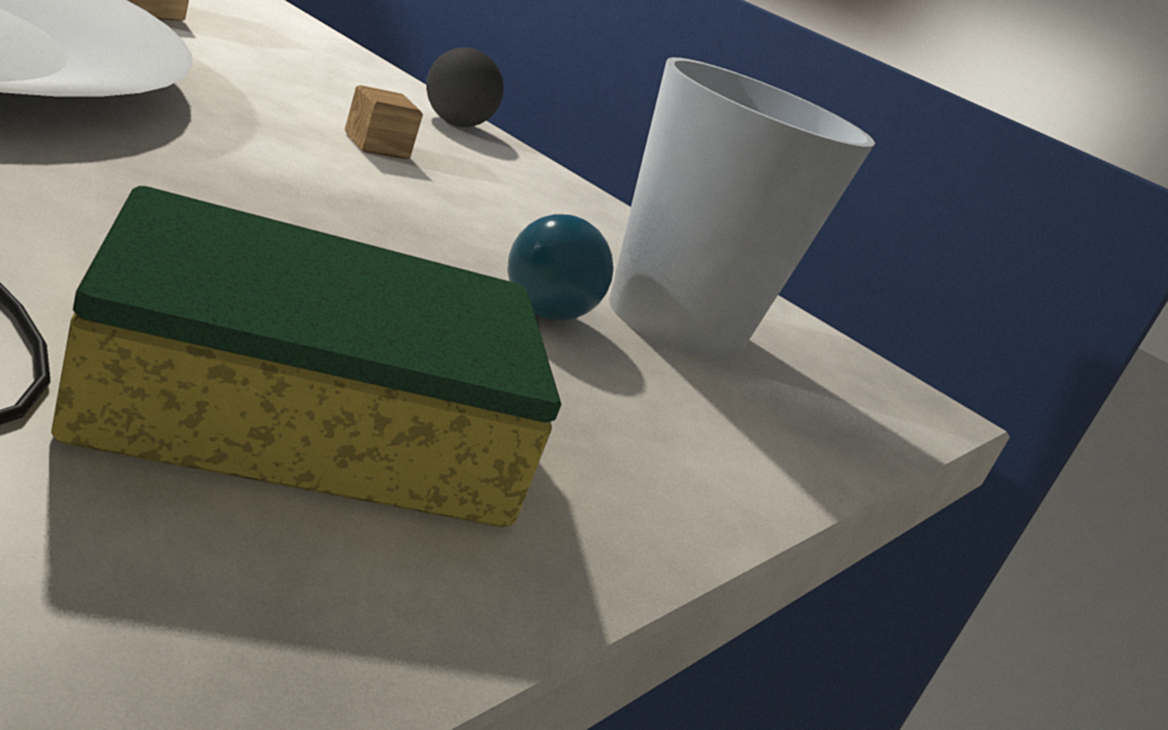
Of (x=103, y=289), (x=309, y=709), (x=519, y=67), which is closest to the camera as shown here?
(x=309, y=709)

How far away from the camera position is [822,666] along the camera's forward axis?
68.7cm

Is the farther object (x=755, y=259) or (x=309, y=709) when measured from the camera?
(x=755, y=259)

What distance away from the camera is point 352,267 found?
299mm

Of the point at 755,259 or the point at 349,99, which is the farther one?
the point at 349,99

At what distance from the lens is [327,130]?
0.53 metres

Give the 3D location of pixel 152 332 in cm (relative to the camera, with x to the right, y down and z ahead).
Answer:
(-9.5, -0.7, 24.3)

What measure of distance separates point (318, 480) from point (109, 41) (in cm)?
32.6

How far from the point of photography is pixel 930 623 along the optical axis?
2.102ft

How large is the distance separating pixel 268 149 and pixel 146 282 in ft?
0.79

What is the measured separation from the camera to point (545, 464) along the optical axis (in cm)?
32.3

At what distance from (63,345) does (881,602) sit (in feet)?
1.66

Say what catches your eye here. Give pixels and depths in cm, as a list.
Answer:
- ball [561,265]: 39.5 cm
- sponge [305,362]: 25.3 cm

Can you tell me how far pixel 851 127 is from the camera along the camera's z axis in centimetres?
44.3

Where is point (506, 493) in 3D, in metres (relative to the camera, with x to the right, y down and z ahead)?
(-0.019, 0.032, 0.279)

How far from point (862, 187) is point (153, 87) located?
0.38m

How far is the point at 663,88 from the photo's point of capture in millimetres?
418

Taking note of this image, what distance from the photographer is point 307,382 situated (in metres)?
0.26
